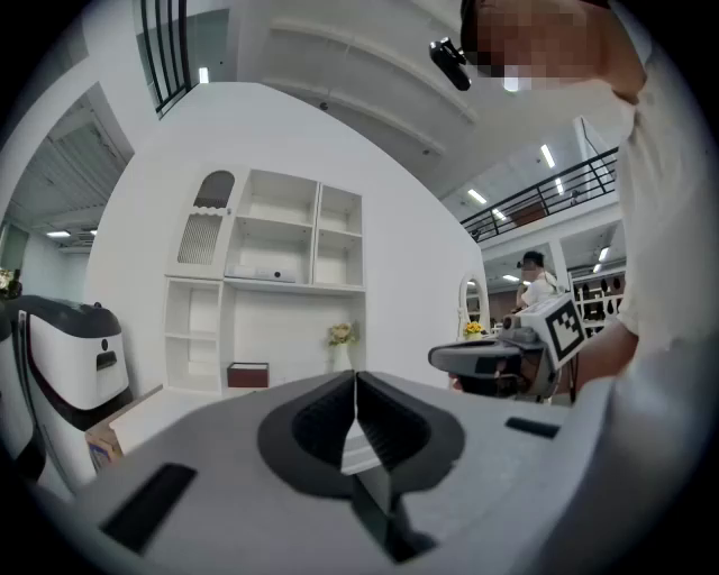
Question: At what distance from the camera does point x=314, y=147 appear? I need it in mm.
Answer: Roughly 1199 mm.

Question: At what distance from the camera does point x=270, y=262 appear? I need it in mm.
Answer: Roughly 935 mm.

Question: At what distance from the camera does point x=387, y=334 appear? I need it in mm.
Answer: Roughly 1140 mm.

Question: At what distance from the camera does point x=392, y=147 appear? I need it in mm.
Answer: Roughly 3451 mm.

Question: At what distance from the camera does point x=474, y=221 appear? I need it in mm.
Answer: Roughly 4037 mm.

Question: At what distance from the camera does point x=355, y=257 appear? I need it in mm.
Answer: Roughly 1018 mm.

